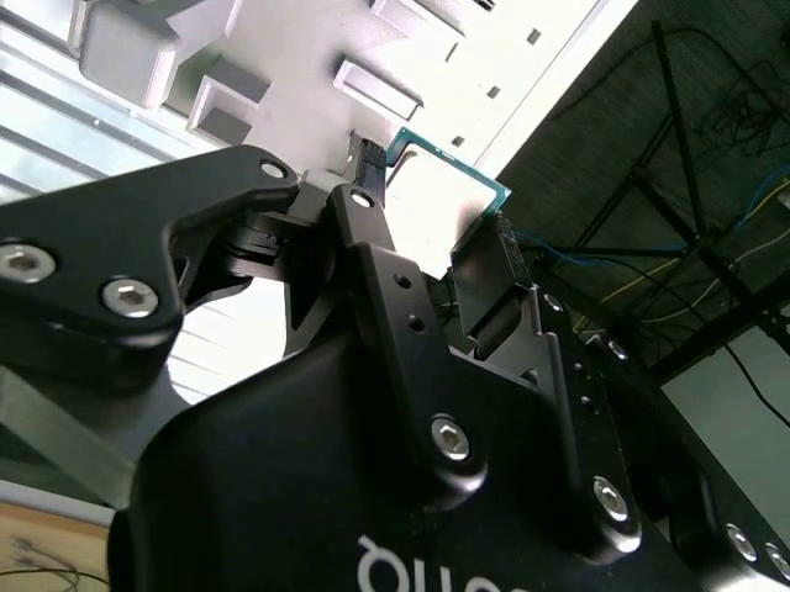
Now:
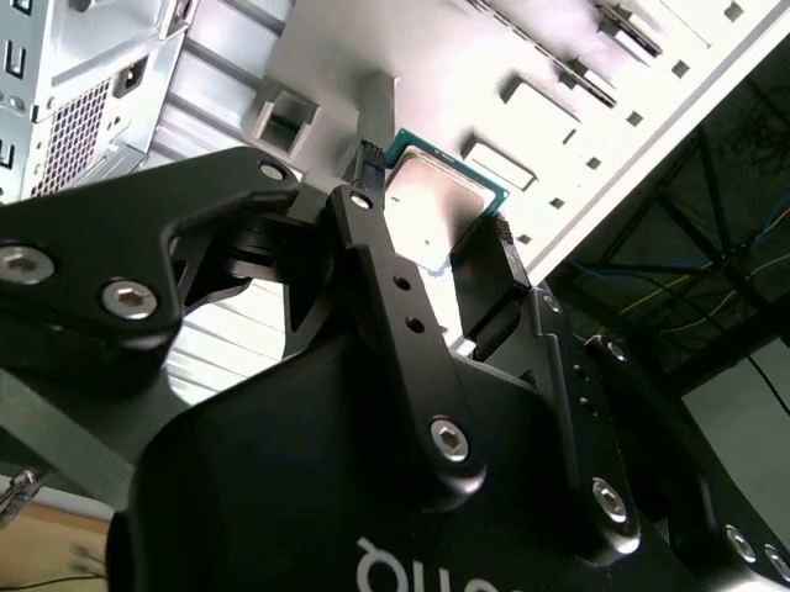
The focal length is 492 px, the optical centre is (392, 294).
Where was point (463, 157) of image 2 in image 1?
[335, 80]
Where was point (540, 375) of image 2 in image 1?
on the gripper
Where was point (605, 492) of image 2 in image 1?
on the gripper
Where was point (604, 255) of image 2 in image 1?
[580, 239]
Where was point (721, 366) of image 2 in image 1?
[699, 355]
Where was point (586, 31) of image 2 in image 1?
out of view
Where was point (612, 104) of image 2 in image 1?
[492, 7]
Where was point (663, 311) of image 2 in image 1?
[644, 300]
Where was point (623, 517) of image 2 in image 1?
on the gripper
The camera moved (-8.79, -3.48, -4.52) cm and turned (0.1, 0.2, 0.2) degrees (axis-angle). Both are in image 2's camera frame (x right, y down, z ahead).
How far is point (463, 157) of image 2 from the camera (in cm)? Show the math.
In image 1: (335, 80)
Lens distortion: small
With the camera's turn undone = (335, 80) rotated by (-0.1, -0.2, -0.2) degrees = (333, 81)
Disparity in x = 333 − 463 = -130 px
Pixels from centre = 333 − 392 = -59 px
Depth = (focal length × move right − pixels from centre × move ahead) / disparity = (492 × (-8.79) − (-59) × (-4.52)) / (-130) = (-4324.68 − 266.68) / (-130) = -4591.36 / (-130) = 35.3 cm
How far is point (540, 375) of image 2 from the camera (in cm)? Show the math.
In image 1: it moves with the camera, so can't triangulate
Depth by eye ≈ 10.1 cm
